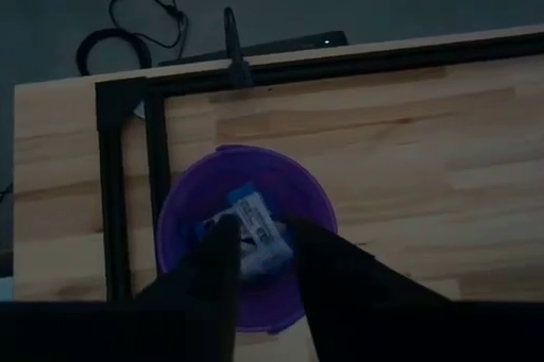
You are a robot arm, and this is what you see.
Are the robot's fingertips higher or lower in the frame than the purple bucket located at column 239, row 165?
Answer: Lower
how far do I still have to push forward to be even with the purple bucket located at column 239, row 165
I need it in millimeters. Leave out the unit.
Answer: 201
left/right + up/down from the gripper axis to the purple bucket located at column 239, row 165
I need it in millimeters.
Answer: left by 10 and down by 44
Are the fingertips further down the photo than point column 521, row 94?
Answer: Yes
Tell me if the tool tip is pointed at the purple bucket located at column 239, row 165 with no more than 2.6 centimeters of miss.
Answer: No
